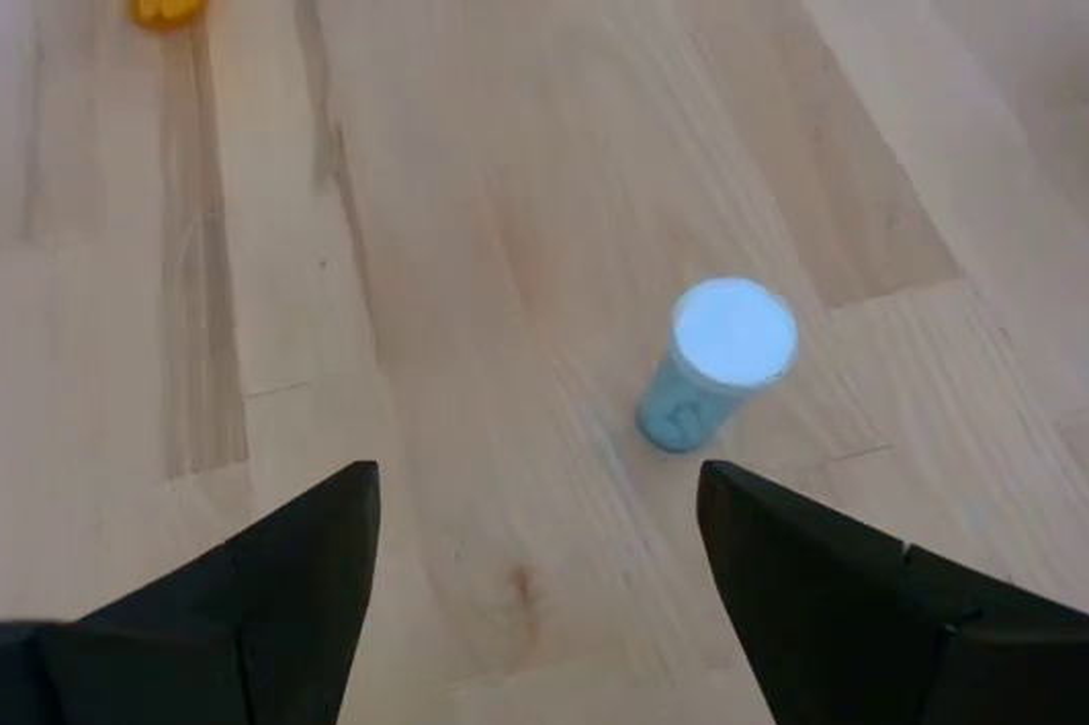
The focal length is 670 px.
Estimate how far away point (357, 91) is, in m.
0.258
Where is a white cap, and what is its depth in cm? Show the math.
Pixel: (731, 324)
Endpoints: (672, 335), (797, 335)
Apparent span = 797 - 672 = 125 px
Physical span: about 2.7 cm
Distance from the camera = focal length * physical span / apparent span = 670 * 2.7 / 125 = 14.5 cm
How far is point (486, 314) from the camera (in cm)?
21.7
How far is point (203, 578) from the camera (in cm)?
6.6
